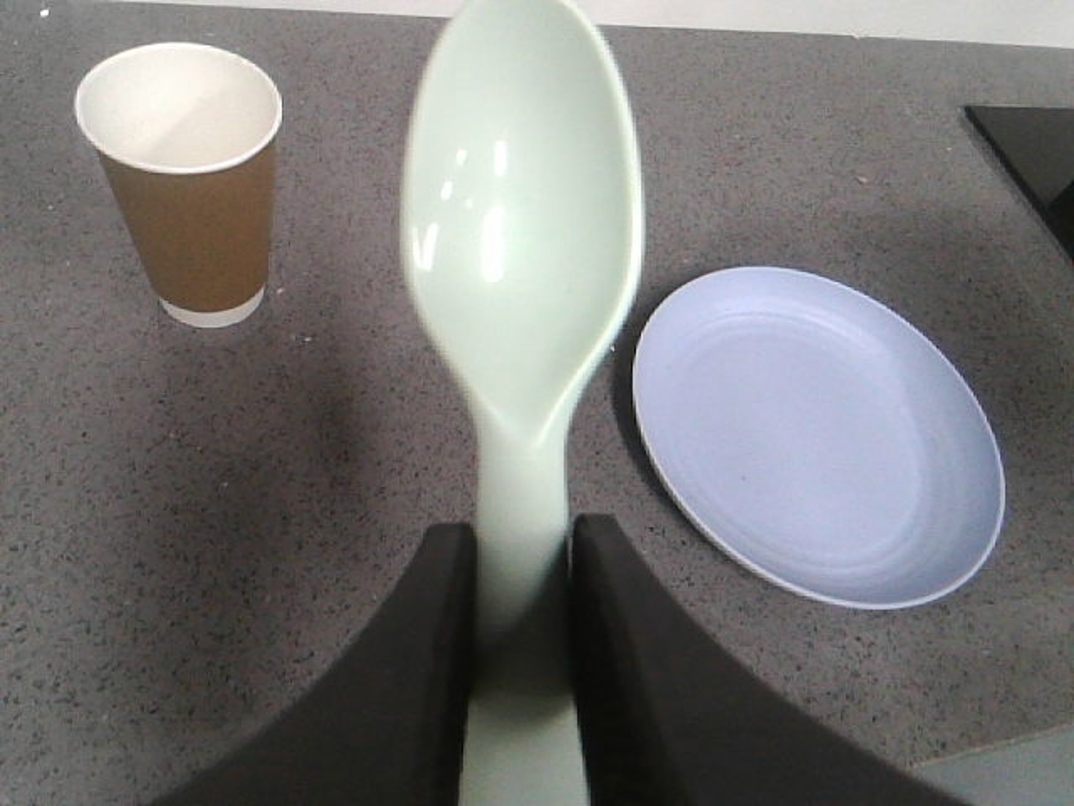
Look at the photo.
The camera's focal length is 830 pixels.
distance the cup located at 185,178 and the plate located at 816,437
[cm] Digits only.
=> 37.0
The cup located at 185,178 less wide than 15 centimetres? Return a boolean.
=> true
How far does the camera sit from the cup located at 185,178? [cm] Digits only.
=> 36.0
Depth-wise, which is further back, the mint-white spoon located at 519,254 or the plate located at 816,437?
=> plate
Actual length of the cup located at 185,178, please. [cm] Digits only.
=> 13.4
